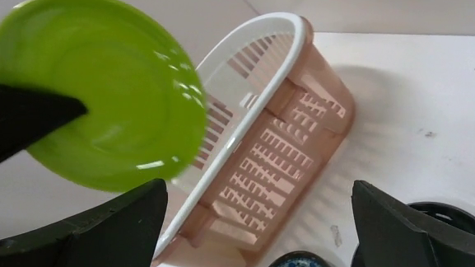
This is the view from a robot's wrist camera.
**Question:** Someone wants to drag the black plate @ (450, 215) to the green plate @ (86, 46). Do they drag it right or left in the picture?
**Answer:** left

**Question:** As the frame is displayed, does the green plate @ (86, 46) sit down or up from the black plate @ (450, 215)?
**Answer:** up

